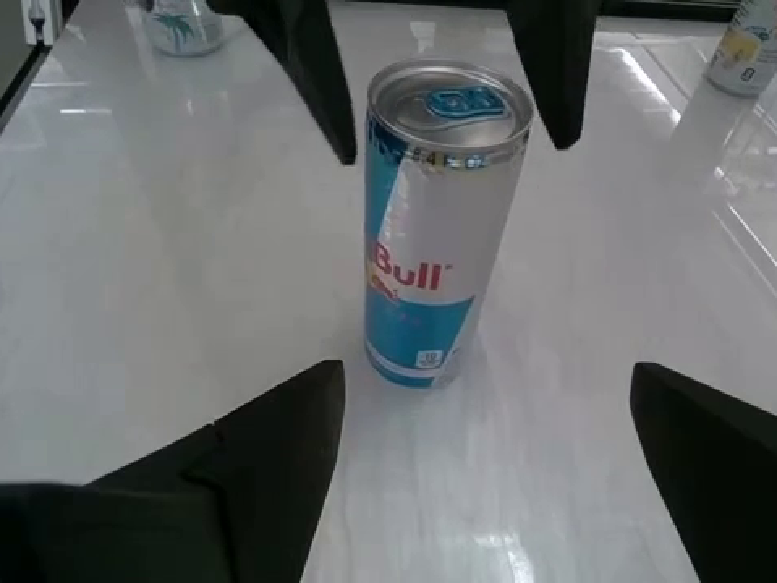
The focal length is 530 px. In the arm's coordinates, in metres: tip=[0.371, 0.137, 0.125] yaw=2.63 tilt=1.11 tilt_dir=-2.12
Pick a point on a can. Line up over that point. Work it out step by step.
Can: pixel (447, 110)
Going straight down, the gripper lands at: (443, 570)
Error right in the image ≈ -0.009 m
Error up in the image ≈ 0.082 m
Image right, in the arm's axes = (cos(yaw), sin(yaw)) = (cos(2.63), sin(2.63)) = (-0.872, 0.490)
Image up, in the arm's axes = (-sin(yaw), cos(yaw)) = (-0.490, -0.872)
Move = error right · image right + error up · image up = -0.009 · (-0.872, 0.490) + 0.082 · (-0.490, -0.872) = (-0.032, -0.076) m
Goal = tip + move = (0.371, 0.137) + (-0.032, -0.076) = (0.339, 0.061) m
Length of the move = √((-0.032)² + (-0.076)²) = 0.082 m
Already lined up (within 0.02 m)? 0.082 ≥ 0.02, so no
